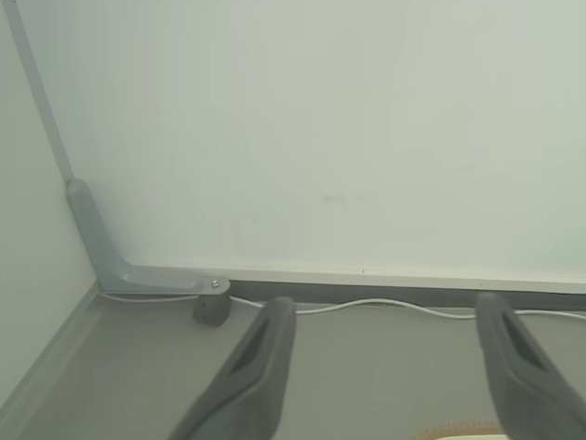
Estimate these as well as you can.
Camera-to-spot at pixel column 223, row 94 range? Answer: Looks like 26.7 in.
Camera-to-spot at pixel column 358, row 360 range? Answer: Looks like 27.6 in.
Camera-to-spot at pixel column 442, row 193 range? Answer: Looks like 27.2 in.
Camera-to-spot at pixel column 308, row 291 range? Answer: Looks like 32.5 in.
